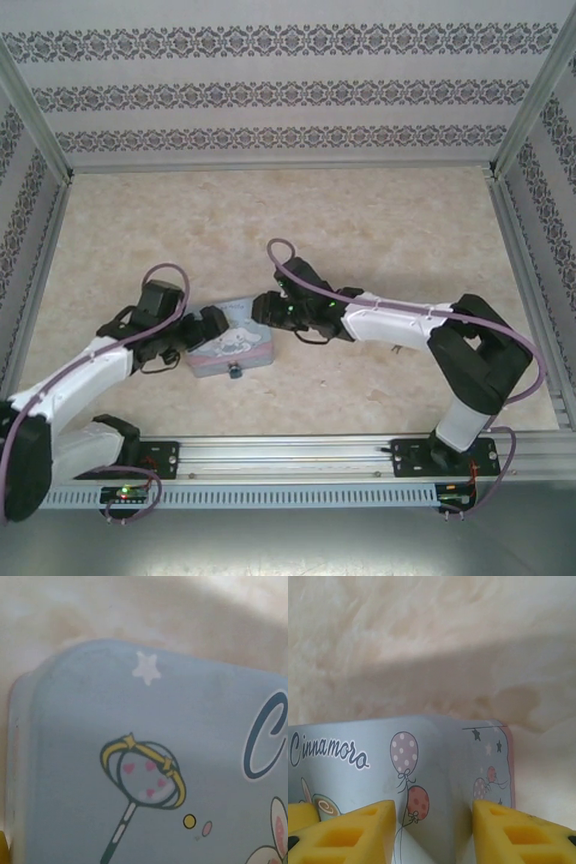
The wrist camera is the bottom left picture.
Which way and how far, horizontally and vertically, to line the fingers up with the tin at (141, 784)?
The sideways and vertical offset from the gripper's axis to the tin at (141, 784) is 0.3 cm to the left and 3.1 cm up.
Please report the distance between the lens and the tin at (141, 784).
In this image, the depth of the tin at (141, 784) is roughly 7.1 cm.
